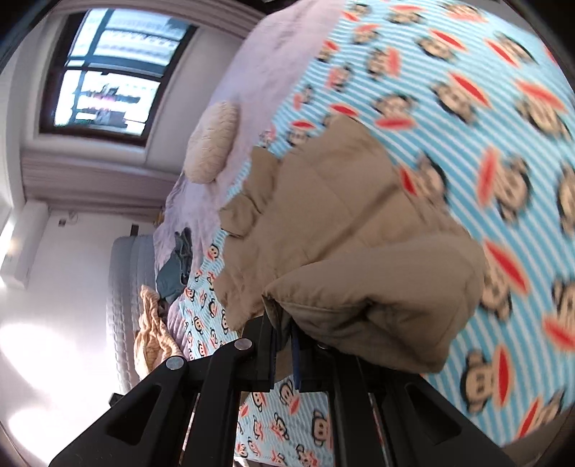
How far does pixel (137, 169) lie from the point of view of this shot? About 1.676 m.
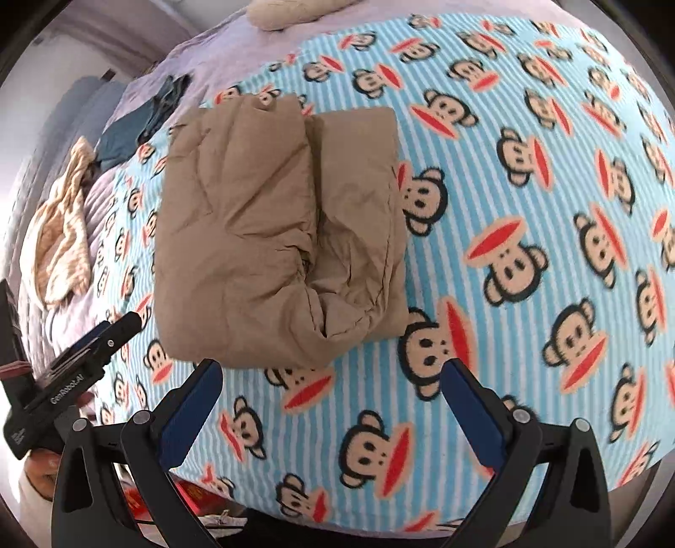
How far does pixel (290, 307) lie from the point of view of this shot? About 0.165 m.
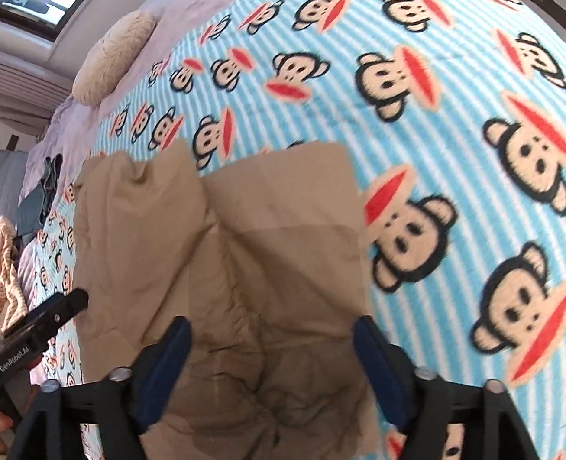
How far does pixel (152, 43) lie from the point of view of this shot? About 0.492 m.
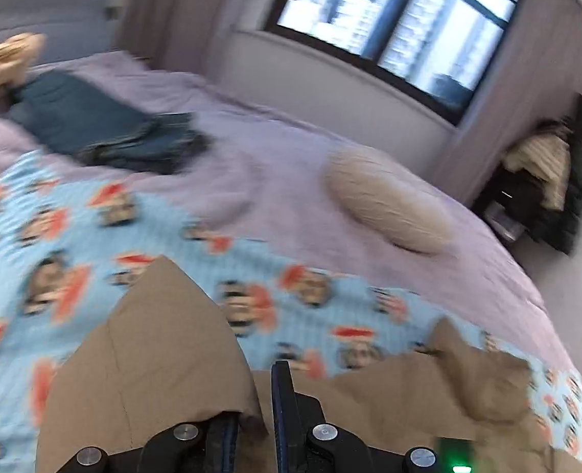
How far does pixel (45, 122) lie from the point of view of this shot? About 0.477 m.
